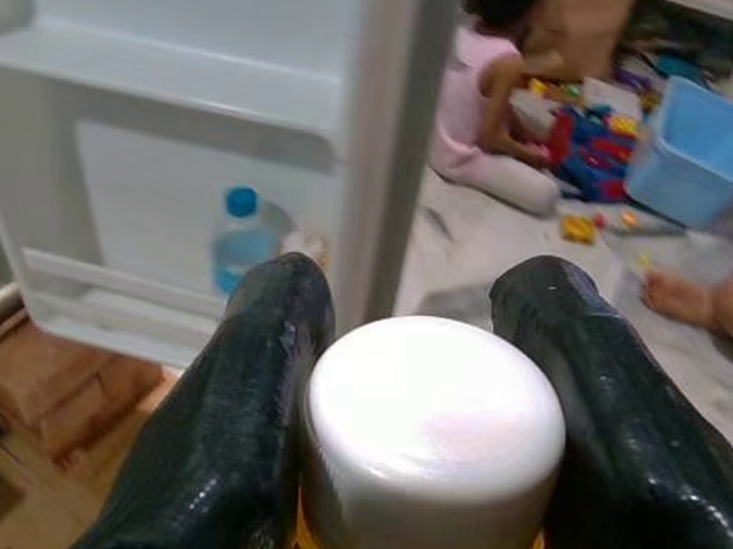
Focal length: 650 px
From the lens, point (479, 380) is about 2.9 in away.
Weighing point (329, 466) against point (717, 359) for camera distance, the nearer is point (329, 466).
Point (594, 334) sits 2.9 in from the camera.
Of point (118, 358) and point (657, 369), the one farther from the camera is point (118, 358).
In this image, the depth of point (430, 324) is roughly 3.2 in.
